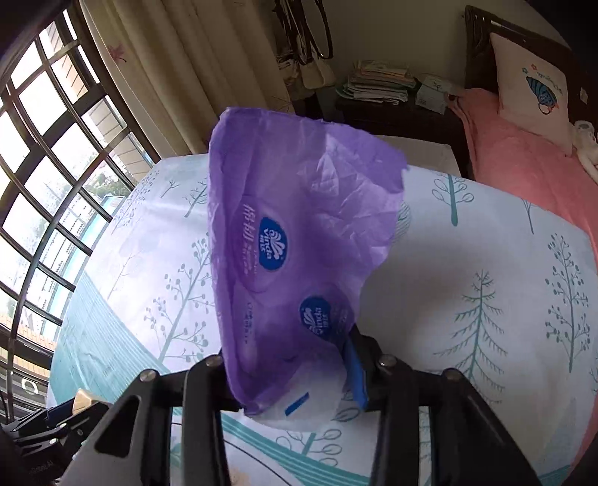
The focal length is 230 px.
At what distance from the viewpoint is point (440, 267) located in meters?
0.13

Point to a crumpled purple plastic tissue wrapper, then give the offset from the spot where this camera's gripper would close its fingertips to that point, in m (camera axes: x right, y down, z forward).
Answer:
(299, 224), offset (-0.001, -0.051, -0.026)

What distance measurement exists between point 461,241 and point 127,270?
1.063ft

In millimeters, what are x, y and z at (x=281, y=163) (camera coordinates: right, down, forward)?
(-8, -43, 98)

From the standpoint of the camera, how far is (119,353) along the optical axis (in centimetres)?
15.5

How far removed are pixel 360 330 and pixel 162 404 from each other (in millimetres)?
111

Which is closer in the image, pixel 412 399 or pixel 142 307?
pixel 412 399

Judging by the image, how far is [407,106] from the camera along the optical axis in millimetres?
574

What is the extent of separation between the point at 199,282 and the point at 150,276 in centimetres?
6.9

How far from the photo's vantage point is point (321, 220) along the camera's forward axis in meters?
0.10

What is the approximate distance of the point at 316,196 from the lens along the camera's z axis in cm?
10.1

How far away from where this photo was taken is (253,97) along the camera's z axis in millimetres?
493

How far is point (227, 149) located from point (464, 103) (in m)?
0.87

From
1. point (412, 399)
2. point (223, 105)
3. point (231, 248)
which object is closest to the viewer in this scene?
point (412, 399)

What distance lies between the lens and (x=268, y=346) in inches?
3.72

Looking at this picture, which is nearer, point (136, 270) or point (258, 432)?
point (258, 432)

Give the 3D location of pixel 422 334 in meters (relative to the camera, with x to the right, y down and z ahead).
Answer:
(0.073, 0.046, 0.116)

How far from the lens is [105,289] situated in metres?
0.20
